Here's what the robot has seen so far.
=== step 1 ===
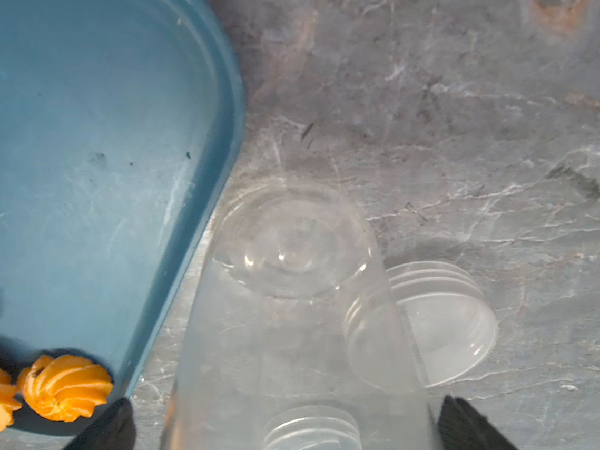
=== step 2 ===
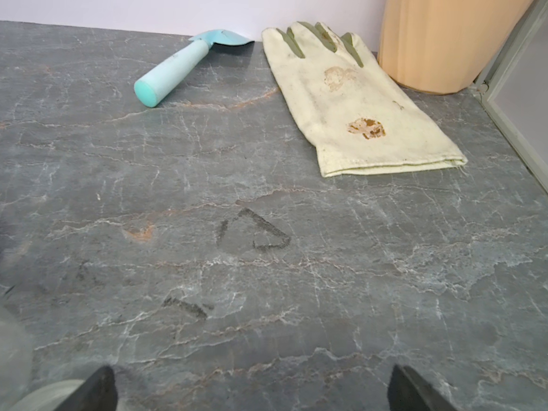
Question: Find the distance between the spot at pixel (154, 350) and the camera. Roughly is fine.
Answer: About 6 inches.

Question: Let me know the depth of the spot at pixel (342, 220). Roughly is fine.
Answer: About 9 inches.

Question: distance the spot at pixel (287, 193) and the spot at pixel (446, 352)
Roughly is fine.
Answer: About 5 inches.

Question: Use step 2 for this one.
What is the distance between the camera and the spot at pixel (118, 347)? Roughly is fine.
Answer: About 6 inches.

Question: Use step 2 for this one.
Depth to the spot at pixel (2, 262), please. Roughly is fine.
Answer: About 7 inches.

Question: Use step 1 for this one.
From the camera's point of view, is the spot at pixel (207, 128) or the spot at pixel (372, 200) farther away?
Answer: The spot at pixel (372, 200).

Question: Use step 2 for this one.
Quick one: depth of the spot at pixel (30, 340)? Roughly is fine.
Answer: About 6 inches.

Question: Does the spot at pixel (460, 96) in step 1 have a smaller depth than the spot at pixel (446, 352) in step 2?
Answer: Yes.

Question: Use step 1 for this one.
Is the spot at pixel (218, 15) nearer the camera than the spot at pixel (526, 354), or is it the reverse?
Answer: The spot at pixel (218, 15).

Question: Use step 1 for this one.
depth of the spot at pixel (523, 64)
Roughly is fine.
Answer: About 4 inches.

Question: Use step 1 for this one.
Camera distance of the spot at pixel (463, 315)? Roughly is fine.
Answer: About 7 inches.

